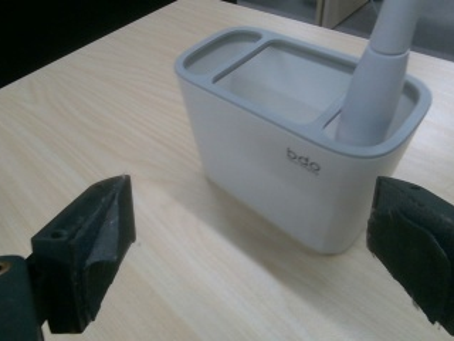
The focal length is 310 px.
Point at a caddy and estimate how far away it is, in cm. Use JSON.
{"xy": [298, 142], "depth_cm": 15.6}
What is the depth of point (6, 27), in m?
0.587
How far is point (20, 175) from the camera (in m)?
0.316
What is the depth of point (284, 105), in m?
0.255
